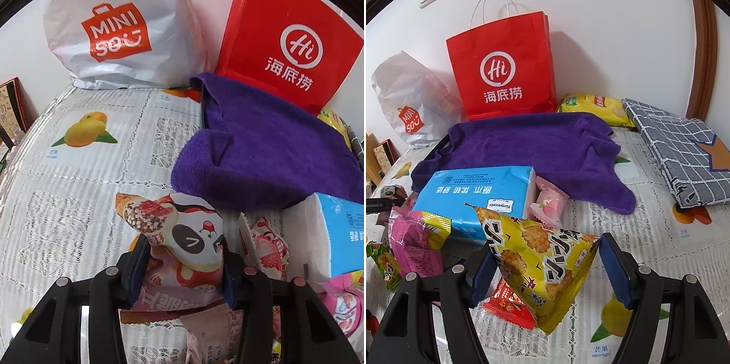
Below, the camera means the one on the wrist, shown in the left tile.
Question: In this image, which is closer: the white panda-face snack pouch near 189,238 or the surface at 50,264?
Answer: white panda-face snack pouch near 189,238

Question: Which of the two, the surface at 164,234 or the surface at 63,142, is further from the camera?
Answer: surface at 63,142

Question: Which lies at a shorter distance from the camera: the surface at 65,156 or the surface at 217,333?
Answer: surface at 217,333

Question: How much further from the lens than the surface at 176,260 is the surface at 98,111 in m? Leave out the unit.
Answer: 0.131

